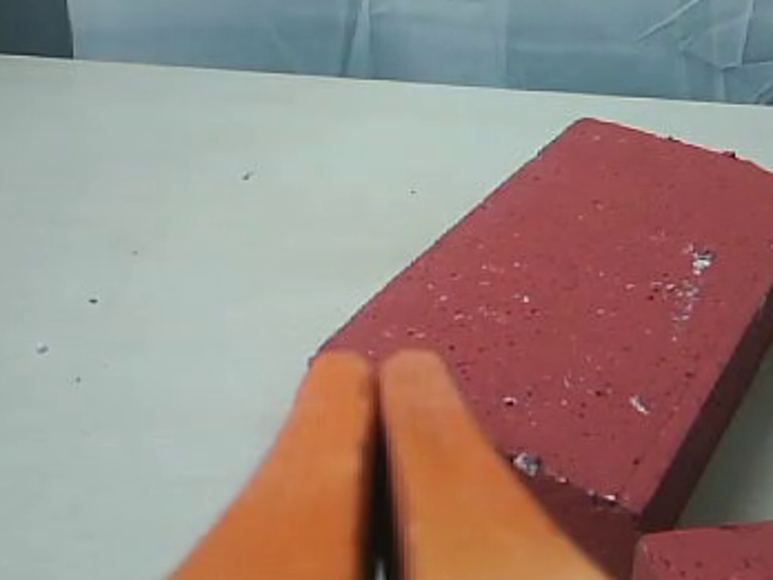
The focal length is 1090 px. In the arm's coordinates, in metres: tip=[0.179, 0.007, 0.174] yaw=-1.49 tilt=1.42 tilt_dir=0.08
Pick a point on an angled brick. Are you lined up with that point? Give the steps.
Angled brick: at (616, 298)
Where the gripper would land if lowered vertically: below the picture
Error right in the picture: about 0.101 m
Error up in the picture: about 0.239 m
Picture right, in the arm's axes = (cos(yaw), sin(yaw)) = (cos(-1.49), sin(-1.49)) = (0.081, -0.997)
Picture up, in the arm's axes = (-sin(yaw), cos(yaw)) = (0.997, 0.081)
Move = error right * picture right + error up * picture up = 0.101 * (0.081, -0.997) + 0.239 * (0.997, 0.081) = (0.246, -0.081) m
Goal = tip + move = (0.179, 0.007) + (0.246, -0.081) = (0.425, -0.074) m
Distance to move = sqrt(0.246^2 + (-0.081)^2) = 0.259 m
Lined up (within 0.02 m)? 0.259 >= 0.02, so no
